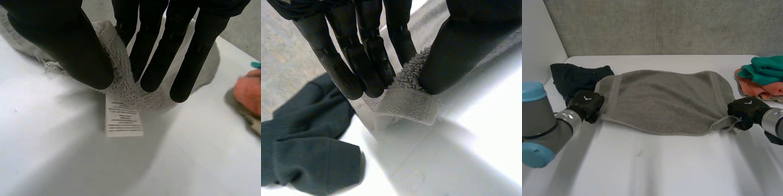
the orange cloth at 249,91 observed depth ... 9 inches
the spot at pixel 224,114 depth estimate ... 10 inches
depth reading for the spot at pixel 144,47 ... 5 inches
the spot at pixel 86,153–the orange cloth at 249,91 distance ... 9 inches
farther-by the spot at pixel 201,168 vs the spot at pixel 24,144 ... 2 inches
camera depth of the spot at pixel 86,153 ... 6 inches
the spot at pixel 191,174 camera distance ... 7 inches
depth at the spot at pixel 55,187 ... 5 inches
